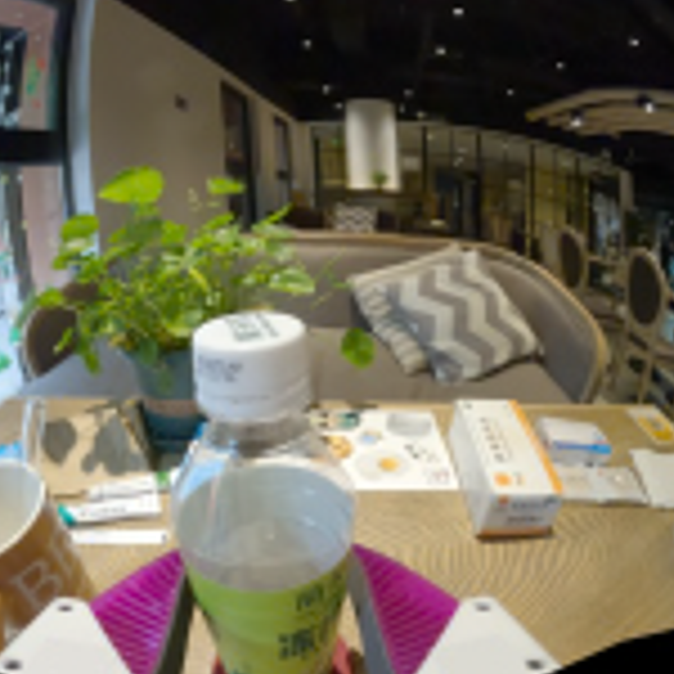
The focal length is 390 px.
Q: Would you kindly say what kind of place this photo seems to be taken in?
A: An indoor seating area, like a café.
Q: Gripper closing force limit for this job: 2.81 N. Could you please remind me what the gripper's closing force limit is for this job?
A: The gripper's closing force limit for this job is 2.81 N.
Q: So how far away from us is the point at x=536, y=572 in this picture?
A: Maybe 250 millimeters.
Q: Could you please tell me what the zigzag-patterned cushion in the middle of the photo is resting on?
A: The zigzag-patterned cushion is resting on the curved sofa behind the table.
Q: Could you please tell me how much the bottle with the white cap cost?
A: Sorry, the photo can't show that.
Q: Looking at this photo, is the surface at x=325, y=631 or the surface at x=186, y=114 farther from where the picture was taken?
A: The surface at x=186, y=114 is deeper.
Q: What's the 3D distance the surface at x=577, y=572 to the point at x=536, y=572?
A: Close to 45 millimeters.
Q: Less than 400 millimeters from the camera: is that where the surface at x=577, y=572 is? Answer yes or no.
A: Yes
